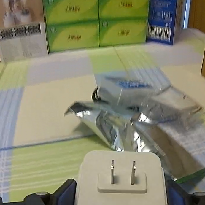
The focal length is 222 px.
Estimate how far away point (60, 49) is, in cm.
52.6
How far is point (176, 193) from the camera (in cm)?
11.5
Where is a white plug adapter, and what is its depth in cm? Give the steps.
Pixel: (120, 196)
Edges: (75, 194), (166, 197)
Span in pixels = sqrt((166 - 75)^2 + (197 - 194)^2) = 91 px
True span: about 5.1 cm
Depth = focal length * true span / span in pixels = 222 * 5.1 / 91 = 12.4 cm
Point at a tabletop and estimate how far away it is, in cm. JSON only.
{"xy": [7, 125], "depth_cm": 32.3}
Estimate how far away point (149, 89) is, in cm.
33.8
